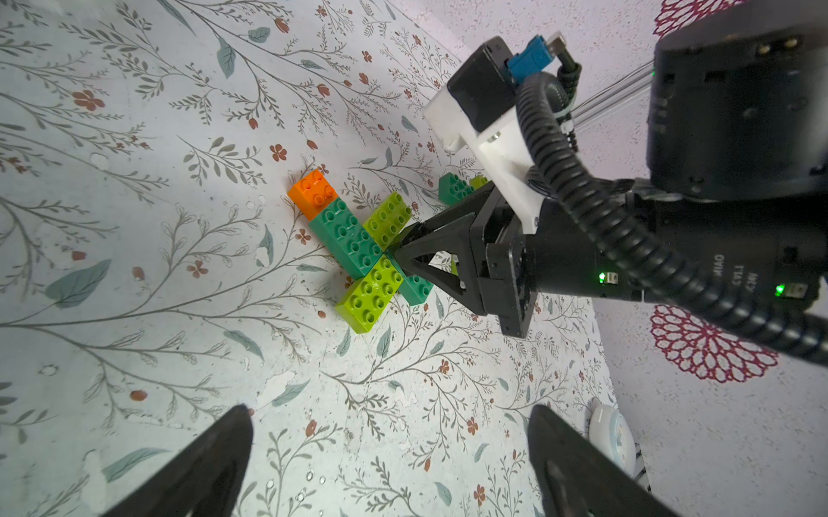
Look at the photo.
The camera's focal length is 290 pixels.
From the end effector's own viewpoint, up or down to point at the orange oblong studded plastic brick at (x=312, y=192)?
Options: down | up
up
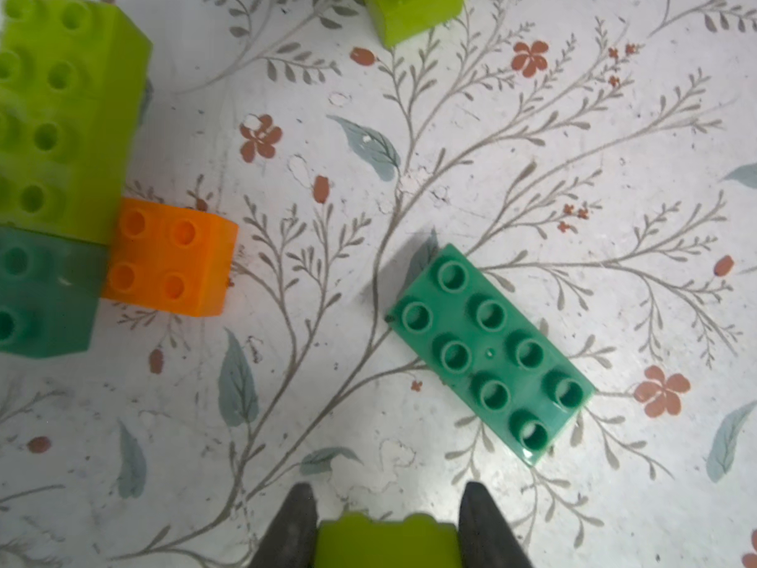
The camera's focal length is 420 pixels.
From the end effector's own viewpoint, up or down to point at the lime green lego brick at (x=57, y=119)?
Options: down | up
up
